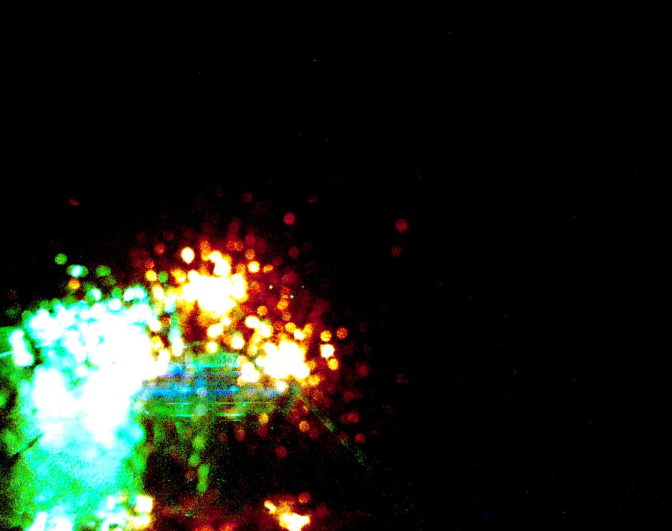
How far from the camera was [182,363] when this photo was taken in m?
5.14

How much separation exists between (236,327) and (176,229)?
1.13m

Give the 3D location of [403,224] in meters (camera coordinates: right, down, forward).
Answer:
(2.98, -1.81, 26.58)

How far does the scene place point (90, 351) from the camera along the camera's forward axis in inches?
545

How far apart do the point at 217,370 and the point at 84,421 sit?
254cm

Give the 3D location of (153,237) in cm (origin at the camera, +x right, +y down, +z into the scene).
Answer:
(-177, -29, 519)

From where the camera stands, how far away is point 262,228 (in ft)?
17.6

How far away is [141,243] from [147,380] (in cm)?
136

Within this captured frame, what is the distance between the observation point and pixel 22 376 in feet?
31.8

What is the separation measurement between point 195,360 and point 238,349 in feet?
1.44

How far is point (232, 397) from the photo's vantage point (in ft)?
17.0

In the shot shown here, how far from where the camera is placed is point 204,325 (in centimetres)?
527

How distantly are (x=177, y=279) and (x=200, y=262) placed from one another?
0.93ft

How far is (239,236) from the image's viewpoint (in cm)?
540

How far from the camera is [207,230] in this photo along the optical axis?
536 cm

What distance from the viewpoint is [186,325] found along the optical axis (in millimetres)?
5184

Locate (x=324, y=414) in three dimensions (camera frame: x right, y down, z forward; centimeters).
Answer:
(-14, 197, 738)

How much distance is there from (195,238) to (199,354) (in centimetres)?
114
